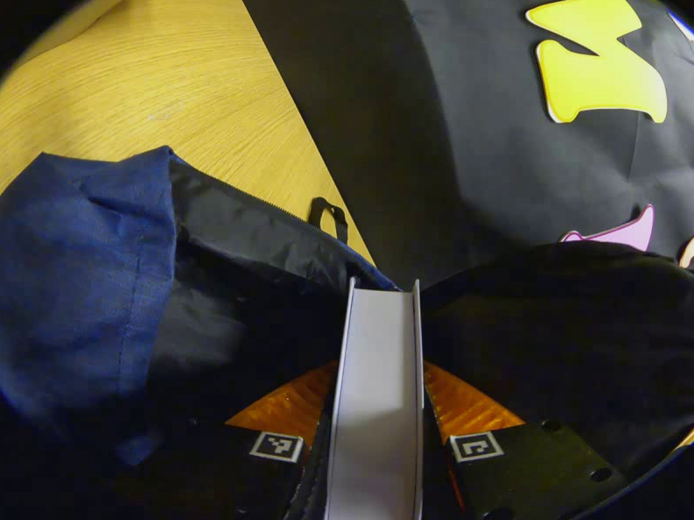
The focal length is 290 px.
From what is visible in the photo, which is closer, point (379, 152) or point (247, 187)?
point (247, 187)

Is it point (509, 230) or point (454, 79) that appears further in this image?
point (509, 230)

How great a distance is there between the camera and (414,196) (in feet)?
1.427

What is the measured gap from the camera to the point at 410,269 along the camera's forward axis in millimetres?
566

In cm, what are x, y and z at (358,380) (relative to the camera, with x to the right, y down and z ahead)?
(0.3, 5.7, 10.8)

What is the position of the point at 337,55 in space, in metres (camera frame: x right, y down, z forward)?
(-0.022, -0.288, 0.264)

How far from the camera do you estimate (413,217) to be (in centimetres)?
46.7

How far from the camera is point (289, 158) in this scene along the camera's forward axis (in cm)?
31.3

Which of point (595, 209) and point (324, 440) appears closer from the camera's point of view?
point (324, 440)

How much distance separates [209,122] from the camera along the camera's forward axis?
19.0 centimetres

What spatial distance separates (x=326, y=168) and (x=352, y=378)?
0.376m

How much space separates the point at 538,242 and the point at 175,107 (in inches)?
23.83

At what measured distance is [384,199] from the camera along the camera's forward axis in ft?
1.468

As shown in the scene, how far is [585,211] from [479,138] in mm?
291

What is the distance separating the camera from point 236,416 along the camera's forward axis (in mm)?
85

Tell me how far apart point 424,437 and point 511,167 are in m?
0.441

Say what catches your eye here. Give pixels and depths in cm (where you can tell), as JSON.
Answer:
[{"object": "thin white-edged book", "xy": [375, 387], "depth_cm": 10.5}, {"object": "navy-blue fabric schoolbag", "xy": [75, 281]}, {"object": "light wooden table", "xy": [155, 98]}]

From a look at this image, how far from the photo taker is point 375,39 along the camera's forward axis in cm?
23.9
